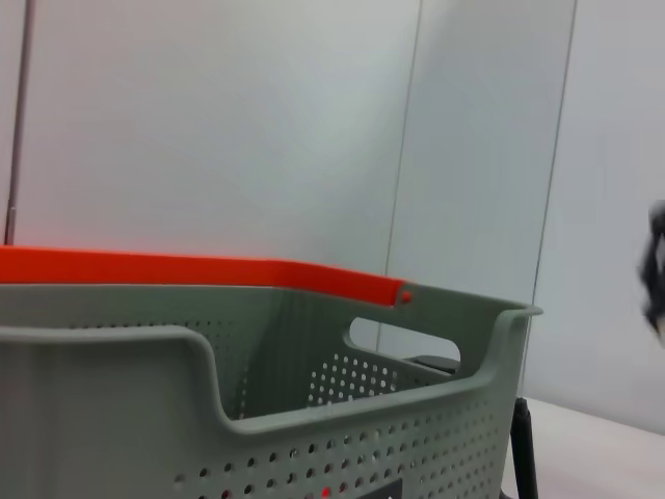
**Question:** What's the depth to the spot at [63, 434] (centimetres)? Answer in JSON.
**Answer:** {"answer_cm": 19.2}

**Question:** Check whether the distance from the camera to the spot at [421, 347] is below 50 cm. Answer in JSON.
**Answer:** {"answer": false}

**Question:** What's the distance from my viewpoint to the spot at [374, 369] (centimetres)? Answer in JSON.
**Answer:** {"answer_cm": 51.6}

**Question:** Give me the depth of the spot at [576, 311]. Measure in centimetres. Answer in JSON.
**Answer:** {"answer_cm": 93.4}

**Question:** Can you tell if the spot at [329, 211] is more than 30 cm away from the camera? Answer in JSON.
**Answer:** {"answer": true}

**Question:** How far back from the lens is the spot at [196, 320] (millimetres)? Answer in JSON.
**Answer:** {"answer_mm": 507}

